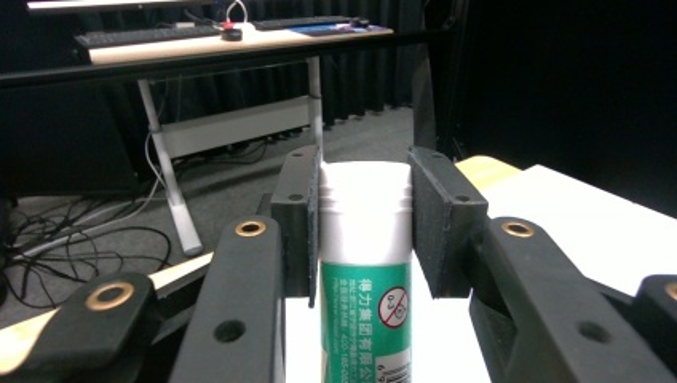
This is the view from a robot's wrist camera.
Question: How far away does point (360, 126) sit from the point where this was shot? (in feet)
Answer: 7.8ft.

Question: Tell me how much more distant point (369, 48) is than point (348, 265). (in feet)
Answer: 3.4ft.

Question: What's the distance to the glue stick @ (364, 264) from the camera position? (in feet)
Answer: 0.3ft.

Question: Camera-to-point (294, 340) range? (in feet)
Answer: 0.9ft.

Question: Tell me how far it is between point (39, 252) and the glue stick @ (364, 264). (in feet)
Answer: 5.7ft.

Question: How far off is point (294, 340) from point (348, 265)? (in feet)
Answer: 0.7ft.

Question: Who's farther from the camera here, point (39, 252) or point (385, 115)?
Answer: Point (385, 115).

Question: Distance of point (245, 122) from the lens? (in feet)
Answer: 5.3ft.

